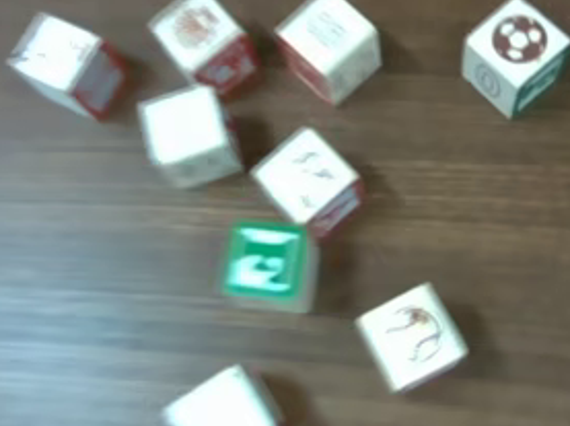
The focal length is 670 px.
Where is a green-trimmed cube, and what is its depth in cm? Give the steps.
Location: (268, 280)
Opposite edges: (265, 308), (277, 222)
Apparent size = √((277 − 265)² + (308 − 222)²) = 87 px
True size ≈ 3.4 cm
Distance = focal length × true size ÷ apparent size = 670 × 3.4 ÷ 87 = 26.2 cm
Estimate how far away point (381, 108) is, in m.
0.303
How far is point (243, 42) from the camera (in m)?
0.294
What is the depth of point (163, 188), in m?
0.307
